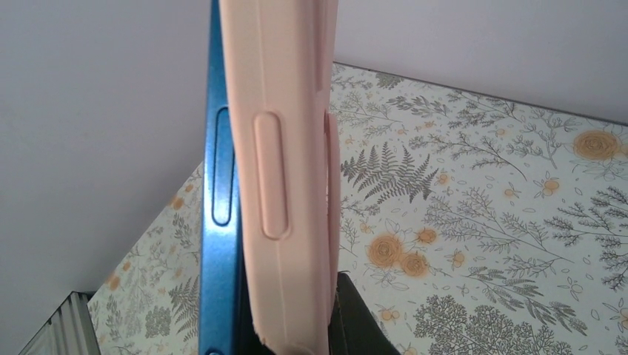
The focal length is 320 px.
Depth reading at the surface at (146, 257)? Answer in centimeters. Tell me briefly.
63.8 cm or so.

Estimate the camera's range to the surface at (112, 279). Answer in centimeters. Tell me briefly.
That's 65.6 cm.

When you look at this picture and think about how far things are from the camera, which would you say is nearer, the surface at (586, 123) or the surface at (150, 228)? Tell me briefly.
That's the surface at (586, 123).

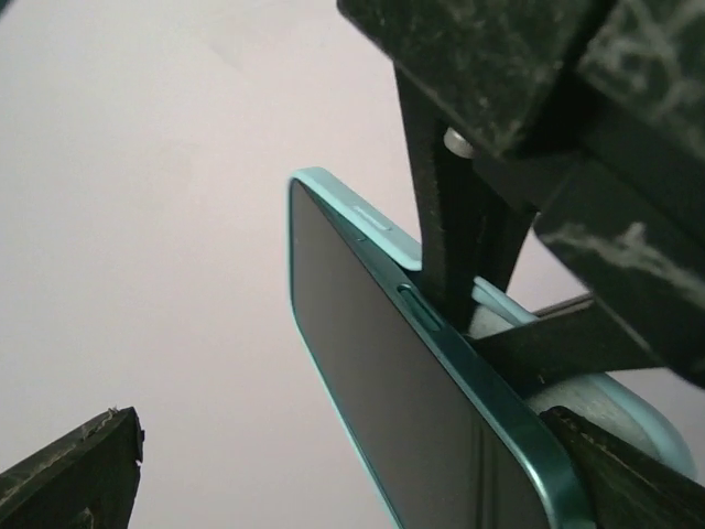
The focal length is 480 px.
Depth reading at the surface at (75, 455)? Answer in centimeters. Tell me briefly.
6.9 cm or so.

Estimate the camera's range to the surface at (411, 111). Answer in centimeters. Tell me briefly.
That's 8.2 cm.

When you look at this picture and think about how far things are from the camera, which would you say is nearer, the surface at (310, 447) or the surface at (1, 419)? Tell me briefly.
That's the surface at (310, 447).

